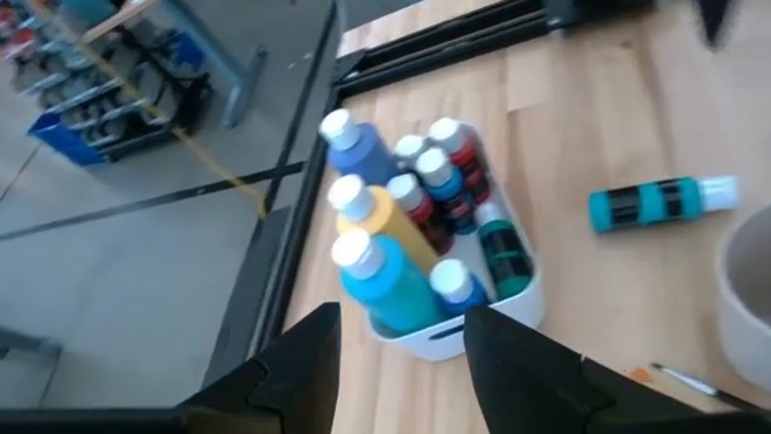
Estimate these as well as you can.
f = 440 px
Give me the depth of the tray at [451, 343]. In centimetres, please. A rough figure will do. 35
How far should the hand move laterally to line up with the tray at [451, 343] (centimetres)? A rough figure will do. 6 right
How far vertically does the tray at [451, 343] sit from the gripper's forward line, in the gripper's own frame (centimetres)? A rough figure will do. 13 down
